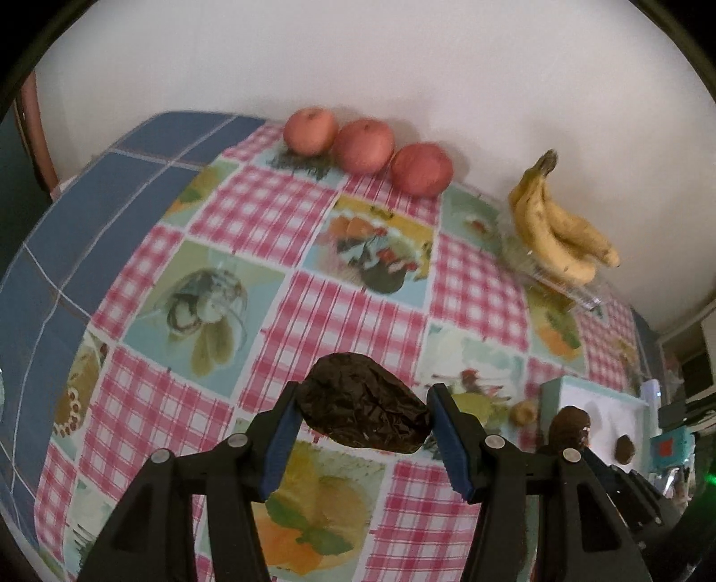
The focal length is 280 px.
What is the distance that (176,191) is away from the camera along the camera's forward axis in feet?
0.794

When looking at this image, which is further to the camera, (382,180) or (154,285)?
(382,180)

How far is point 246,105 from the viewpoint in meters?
0.329

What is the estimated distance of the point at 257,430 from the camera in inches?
3.15

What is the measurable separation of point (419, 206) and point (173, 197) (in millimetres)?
298

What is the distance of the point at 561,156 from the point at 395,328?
362 mm

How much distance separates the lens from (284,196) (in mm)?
267

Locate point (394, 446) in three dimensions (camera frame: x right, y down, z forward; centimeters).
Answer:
(1.3, 5.3, 10.2)

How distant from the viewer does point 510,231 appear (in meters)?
0.270

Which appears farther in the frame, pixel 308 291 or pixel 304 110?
pixel 304 110

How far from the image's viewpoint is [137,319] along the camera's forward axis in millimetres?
176

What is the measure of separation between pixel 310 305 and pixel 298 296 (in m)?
0.013

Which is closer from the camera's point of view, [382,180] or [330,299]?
[330,299]

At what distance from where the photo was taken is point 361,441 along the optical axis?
10.0 centimetres

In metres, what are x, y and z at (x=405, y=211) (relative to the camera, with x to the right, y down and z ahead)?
(0.050, -0.122, 0.306)

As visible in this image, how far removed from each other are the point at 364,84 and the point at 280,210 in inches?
9.22

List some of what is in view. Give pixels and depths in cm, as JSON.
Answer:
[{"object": "checked fruit-print tablecloth", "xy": [340, 309], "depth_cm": 22.7}, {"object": "wrinkled dark brown avocado-shaped fruit", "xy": [363, 417], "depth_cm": 9.7}]

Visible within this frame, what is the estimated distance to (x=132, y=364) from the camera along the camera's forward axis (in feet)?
0.524
